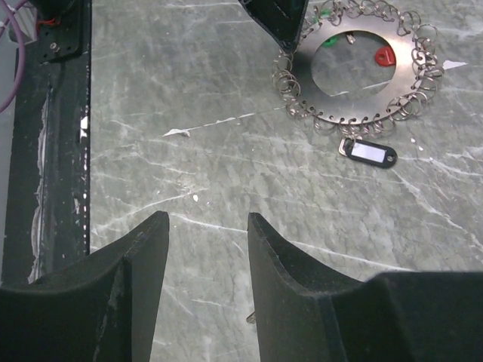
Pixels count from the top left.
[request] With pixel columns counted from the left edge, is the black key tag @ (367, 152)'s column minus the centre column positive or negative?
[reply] positive
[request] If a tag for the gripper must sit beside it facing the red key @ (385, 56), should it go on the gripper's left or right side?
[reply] right
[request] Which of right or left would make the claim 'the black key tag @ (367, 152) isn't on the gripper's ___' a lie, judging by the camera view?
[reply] right
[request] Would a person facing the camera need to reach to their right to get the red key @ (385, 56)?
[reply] no
